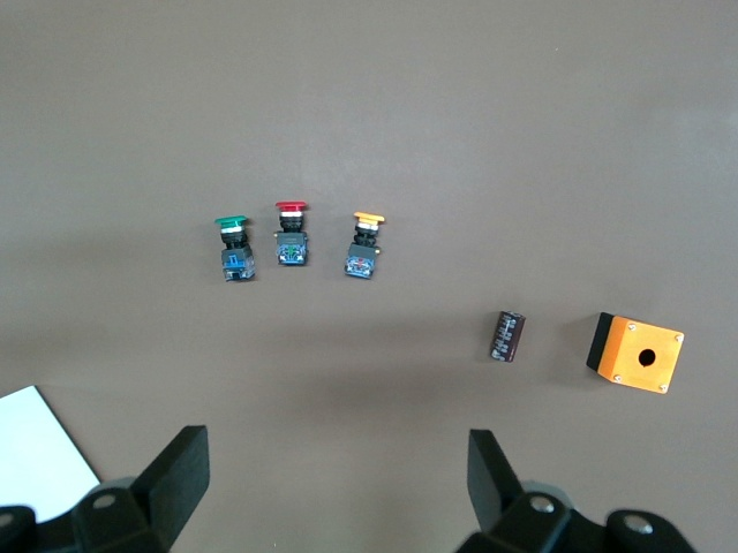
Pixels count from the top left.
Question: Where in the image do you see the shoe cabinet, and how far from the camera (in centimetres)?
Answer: I don't see any shoe cabinet in this image.

Question: At which pixel can you see a green button, and how far away, in centimetres?
Answer: <234, 248>, 55.0 cm

Question: What distance separates the black cylinder from the camera?
Answer: Somewhere near 56.3 cm.

Question: What depth does the camera see the spot at pixel <4, 218> at?
Answer: The camera is 57.7 cm from the spot at pixel <4, 218>.

Question: Is the spot at pixel <46, 190> more distant from the camera than 100 cm?
Answer: No

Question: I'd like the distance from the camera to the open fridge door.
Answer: I can't spot any open fridge door.

Question: Camera-to-orange box range?
Answer: 52.9 cm from the camera.

